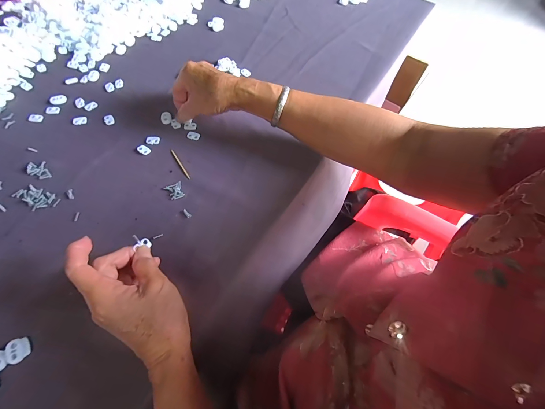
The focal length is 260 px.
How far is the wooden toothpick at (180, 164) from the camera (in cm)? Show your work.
Edges: (170, 149), (189, 179)
Physical size ≈ 5.0 cm
Apparent size = √((189 - 170)² + (179 - 149)²) = 36 px
Distance from the camera = focal length · physical size / apparent size = 260 · 5.0 / 36 = 36.1 cm
